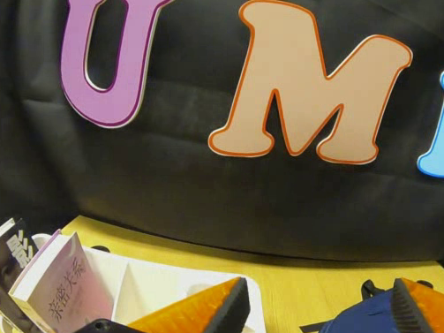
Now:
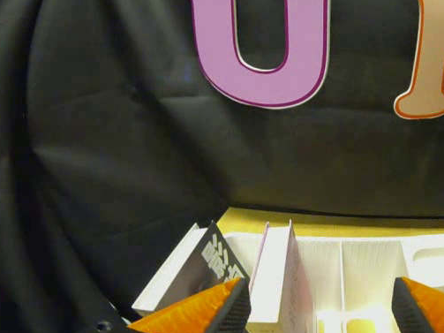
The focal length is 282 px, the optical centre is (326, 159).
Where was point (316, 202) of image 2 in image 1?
[146, 224]
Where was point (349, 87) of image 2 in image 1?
[171, 115]
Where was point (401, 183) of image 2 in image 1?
[223, 217]
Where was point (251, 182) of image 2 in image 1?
[88, 193]
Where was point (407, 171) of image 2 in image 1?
[228, 206]
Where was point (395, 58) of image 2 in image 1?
[221, 92]
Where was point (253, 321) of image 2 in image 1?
[16, 305]
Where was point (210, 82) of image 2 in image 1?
[64, 91]
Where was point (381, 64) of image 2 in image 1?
[206, 97]
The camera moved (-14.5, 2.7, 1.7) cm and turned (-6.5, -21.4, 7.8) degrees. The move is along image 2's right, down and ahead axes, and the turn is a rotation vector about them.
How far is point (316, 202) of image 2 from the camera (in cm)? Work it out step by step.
Same point in image 1: (146, 224)
Lens distortion: too large to triangulate
Depth ~ 66.8 cm
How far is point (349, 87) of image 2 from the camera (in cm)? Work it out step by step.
Same point in image 1: (171, 115)
Lens distortion: too large to triangulate
Depth ~ 46.5 cm
